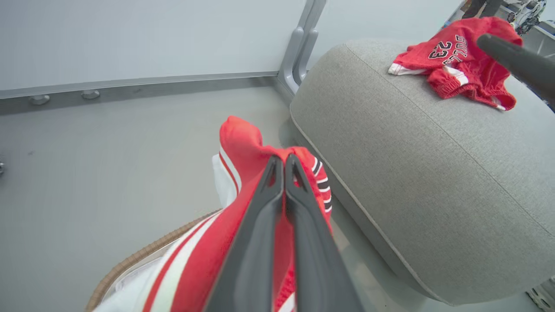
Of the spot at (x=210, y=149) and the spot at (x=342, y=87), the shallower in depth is the spot at (x=342, y=87).
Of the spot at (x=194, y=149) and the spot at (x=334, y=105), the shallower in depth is the spot at (x=334, y=105).
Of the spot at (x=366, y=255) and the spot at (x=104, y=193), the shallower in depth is the spot at (x=104, y=193).
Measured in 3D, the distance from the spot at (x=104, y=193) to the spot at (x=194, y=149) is 8 inches.
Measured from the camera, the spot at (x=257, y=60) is 27 inches away.
